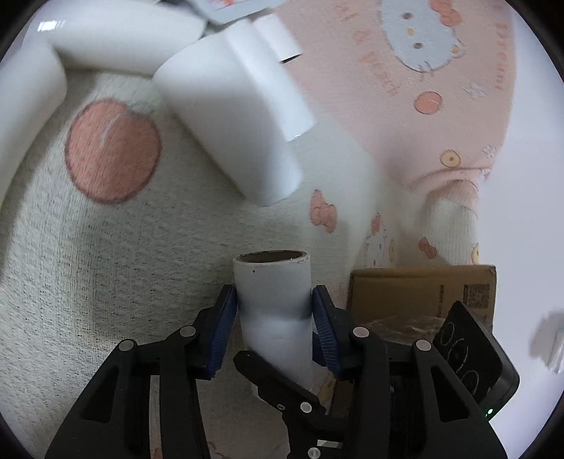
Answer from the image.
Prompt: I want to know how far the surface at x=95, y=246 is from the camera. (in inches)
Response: About 2.7 in from the camera.

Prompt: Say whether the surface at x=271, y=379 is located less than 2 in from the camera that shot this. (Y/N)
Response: N.

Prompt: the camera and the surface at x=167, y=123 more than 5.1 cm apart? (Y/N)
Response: Y.

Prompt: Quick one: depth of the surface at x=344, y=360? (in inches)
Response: About 2.6 in.

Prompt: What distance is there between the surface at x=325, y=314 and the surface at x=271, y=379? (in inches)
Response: ~1.8 in

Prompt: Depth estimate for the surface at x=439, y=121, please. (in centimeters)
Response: 30.8 cm.

